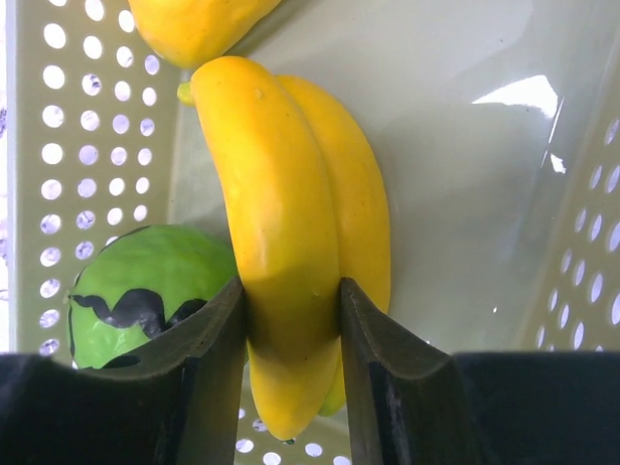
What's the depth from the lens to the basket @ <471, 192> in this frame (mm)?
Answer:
Approximately 166 mm.
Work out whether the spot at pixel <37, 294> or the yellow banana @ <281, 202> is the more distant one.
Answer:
The spot at pixel <37, 294>.
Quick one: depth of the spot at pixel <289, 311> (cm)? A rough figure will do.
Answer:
Approximately 13 cm.
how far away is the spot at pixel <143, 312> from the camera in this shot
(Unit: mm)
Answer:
Approximately 142 mm.
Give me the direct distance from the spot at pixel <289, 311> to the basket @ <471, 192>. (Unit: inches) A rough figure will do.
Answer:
Approximately 4 in.
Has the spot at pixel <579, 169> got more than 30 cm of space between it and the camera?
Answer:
Nope.
